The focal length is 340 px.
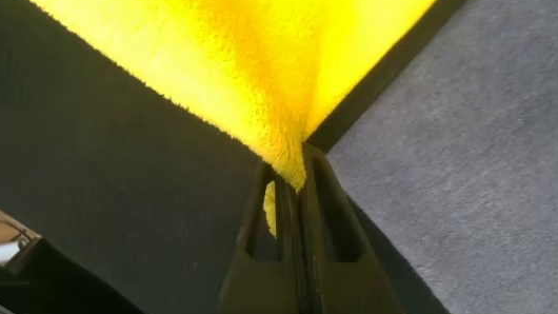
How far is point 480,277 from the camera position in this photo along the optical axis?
0.736ft

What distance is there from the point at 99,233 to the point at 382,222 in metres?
0.184

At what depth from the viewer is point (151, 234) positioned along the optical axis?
22.0cm

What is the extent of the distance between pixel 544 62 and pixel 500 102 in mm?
25

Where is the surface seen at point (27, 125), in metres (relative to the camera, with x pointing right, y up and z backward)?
(-0.148, 0.018, -0.193)

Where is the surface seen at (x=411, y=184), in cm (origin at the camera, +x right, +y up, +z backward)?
(7.6, -1.6, -19.9)

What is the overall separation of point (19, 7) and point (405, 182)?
227 millimetres

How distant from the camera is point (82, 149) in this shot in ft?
0.651

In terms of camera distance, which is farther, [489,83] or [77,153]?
[77,153]

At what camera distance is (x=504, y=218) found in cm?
20.8

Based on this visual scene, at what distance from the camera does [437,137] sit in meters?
0.189

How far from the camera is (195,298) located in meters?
0.240

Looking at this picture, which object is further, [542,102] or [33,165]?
[33,165]

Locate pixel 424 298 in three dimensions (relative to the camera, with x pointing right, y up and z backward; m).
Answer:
(0.100, -0.097, -0.235)

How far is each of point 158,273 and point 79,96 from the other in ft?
0.416

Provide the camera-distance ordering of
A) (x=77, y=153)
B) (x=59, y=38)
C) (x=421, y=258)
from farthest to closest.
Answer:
1. (x=421, y=258)
2. (x=77, y=153)
3. (x=59, y=38)

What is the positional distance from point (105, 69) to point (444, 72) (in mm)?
177

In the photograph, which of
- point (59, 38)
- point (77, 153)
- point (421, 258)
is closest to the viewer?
point (59, 38)

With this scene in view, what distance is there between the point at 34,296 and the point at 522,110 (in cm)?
38.7

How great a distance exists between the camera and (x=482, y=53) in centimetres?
17.4

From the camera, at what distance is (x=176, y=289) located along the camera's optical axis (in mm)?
237

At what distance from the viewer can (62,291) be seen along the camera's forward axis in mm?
310

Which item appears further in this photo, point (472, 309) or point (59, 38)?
point (472, 309)
